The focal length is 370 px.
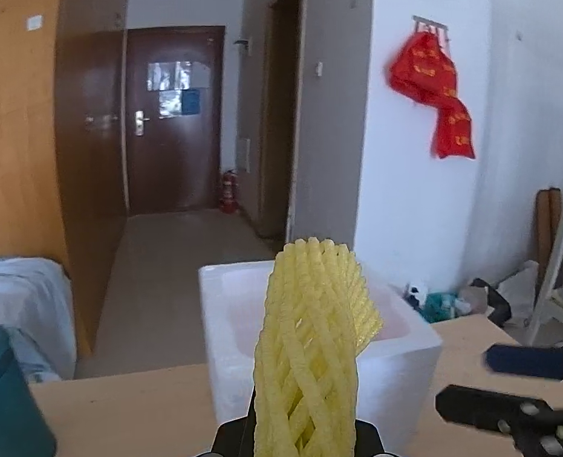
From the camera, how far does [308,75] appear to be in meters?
2.05

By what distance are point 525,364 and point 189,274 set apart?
8.140 feet

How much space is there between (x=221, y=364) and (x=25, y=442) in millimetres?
242

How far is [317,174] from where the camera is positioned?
2048 mm

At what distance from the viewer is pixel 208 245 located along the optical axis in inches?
120.74

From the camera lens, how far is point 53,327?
3.945ft

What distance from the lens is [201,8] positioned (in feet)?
11.14

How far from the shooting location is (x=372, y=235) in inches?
67.26

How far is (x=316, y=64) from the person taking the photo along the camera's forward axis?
77.13 inches

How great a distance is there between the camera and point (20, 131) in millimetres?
1189

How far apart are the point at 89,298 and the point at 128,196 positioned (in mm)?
2266

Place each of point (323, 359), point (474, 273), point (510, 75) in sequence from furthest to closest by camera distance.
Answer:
point (474, 273), point (510, 75), point (323, 359)

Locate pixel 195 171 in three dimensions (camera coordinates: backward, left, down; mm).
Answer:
(-3938, 923, -636)

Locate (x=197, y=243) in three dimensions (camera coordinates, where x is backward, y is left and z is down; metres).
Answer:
(-3.087, 0.708, 0.119)

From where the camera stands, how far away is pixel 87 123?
1878 millimetres

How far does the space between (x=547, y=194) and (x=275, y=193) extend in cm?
209.0

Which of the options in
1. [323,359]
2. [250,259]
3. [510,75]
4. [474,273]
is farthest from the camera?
[250,259]

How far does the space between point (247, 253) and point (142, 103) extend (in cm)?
202.6

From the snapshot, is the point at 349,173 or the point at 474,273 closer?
the point at 349,173

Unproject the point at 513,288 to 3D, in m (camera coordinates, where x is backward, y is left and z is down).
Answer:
(-1.870, -1.371, 0.304)

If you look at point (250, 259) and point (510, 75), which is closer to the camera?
point (510, 75)

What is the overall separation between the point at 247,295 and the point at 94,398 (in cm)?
24.7
